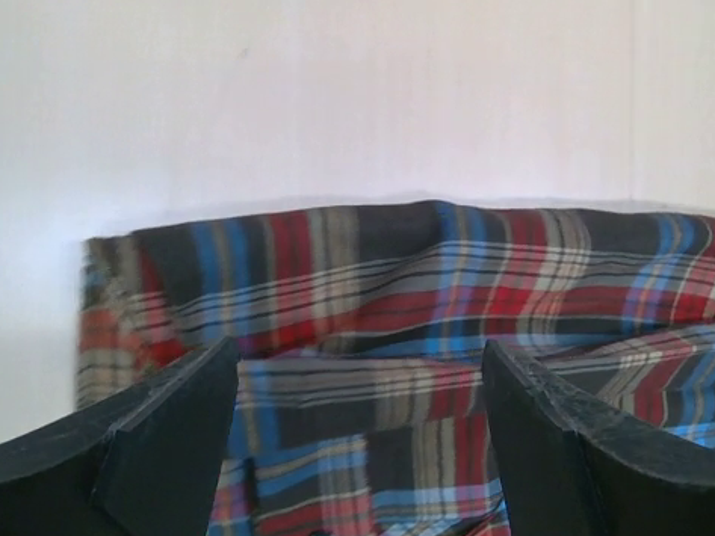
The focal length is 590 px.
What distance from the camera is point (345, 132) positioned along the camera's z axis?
0.944ft

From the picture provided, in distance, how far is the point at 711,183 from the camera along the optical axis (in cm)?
34.2

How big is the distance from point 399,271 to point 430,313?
0.024 metres

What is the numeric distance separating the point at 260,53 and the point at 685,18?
0.818 ft

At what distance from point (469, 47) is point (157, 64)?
0.500 ft

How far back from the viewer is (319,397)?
24.1 centimetres

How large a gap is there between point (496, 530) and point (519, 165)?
189 mm

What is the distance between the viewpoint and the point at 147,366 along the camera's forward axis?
248mm

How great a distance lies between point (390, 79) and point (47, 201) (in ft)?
0.544

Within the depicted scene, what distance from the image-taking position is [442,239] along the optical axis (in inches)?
10.75

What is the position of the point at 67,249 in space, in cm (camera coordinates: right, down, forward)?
(-12.3, -0.8, 25.6)

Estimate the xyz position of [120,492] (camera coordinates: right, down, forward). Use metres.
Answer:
(-0.033, 0.032, 0.083)

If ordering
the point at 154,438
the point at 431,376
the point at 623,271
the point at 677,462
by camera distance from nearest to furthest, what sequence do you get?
the point at 677,462 < the point at 154,438 < the point at 431,376 < the point at 623,271

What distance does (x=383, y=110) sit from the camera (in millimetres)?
292

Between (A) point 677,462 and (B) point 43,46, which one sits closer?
(A) point 677,462

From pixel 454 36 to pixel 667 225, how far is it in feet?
0.488

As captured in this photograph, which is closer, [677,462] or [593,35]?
[677,462]

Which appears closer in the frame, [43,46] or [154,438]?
[154,438]

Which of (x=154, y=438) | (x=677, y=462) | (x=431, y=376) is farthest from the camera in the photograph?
(x=431, y=376)

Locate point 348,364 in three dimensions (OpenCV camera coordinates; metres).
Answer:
(-0.004, 0.041, 0.247)

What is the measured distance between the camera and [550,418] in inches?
3.52

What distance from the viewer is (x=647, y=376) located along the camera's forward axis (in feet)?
0.921

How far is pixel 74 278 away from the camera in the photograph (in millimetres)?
256
